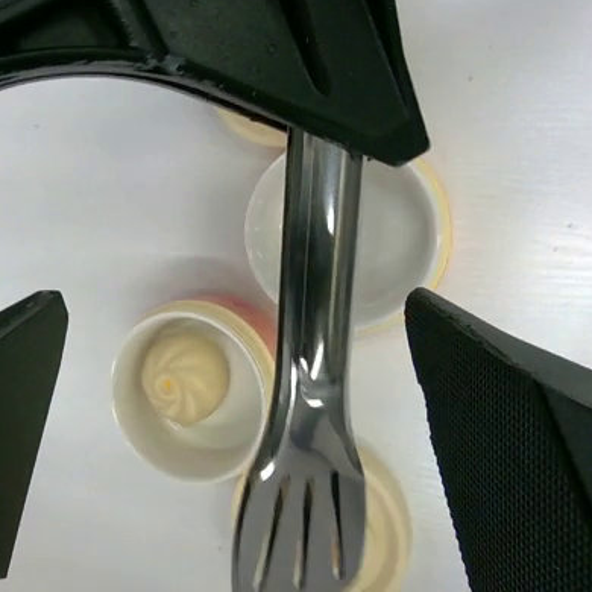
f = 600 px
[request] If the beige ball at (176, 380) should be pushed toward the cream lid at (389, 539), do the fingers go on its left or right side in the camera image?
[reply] left
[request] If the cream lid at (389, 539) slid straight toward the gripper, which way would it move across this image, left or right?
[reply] left
